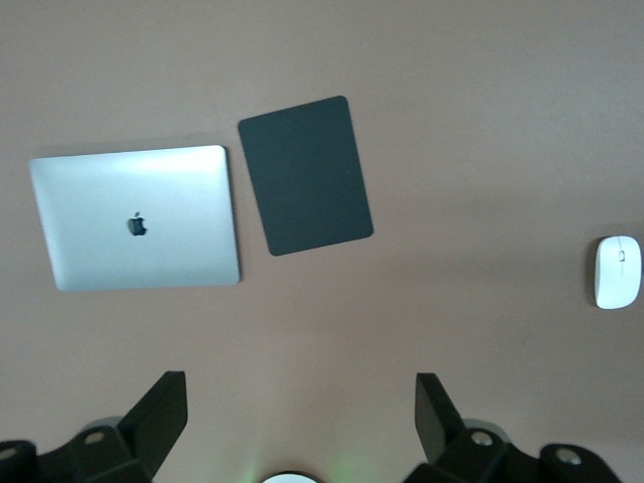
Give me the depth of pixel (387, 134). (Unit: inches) 22.0
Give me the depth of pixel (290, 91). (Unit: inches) 21.7
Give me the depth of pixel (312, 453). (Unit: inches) 26.7
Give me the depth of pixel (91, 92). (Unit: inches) 22.3
